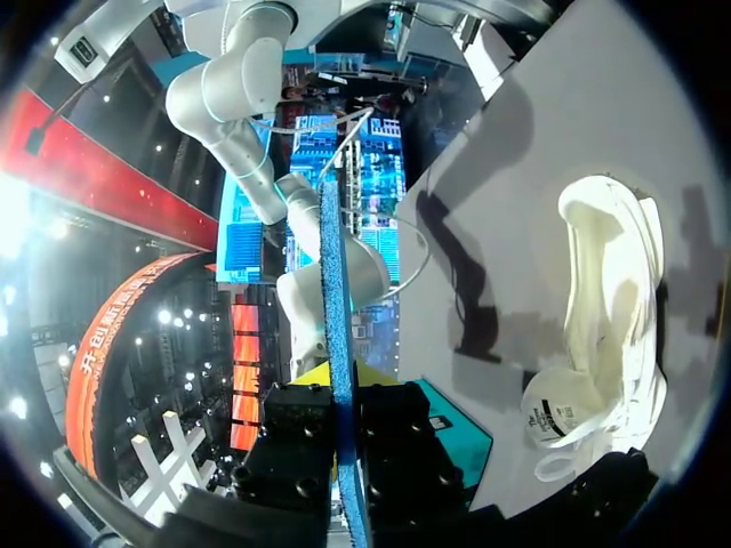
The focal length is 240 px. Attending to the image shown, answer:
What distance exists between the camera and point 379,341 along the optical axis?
14.521ft

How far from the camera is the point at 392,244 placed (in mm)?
2383

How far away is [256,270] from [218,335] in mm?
4453

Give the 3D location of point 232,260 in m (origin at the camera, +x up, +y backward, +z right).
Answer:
(0.121, -2.135, -1.213)

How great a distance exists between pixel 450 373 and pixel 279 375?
587.4 cm

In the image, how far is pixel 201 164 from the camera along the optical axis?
4.936 metres

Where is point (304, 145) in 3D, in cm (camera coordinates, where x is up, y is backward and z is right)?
(139.7, -234.2, -57.7)

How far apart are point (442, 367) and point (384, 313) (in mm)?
3930

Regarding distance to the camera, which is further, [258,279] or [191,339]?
[191,339]

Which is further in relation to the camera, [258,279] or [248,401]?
[248,401]

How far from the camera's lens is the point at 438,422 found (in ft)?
1.309

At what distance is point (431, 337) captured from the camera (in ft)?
2.081

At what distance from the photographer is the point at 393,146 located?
248.6cm

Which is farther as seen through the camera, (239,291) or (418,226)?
(239,291)

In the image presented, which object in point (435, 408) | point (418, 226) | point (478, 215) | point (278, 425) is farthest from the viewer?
point (418, 226)

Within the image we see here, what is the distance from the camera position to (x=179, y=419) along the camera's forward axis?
11.928 feet

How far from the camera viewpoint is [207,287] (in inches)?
209.70

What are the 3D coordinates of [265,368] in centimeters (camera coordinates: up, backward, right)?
(-237.9, -543.5, -229.7)

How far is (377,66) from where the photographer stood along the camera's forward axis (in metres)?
1.924

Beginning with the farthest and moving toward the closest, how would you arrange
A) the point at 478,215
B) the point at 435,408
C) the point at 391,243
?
the point at 391,243
the point at 435,408
the point at 478,215

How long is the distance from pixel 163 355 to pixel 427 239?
5.547m

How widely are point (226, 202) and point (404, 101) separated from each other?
8.604 feet

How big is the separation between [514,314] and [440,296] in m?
0.272
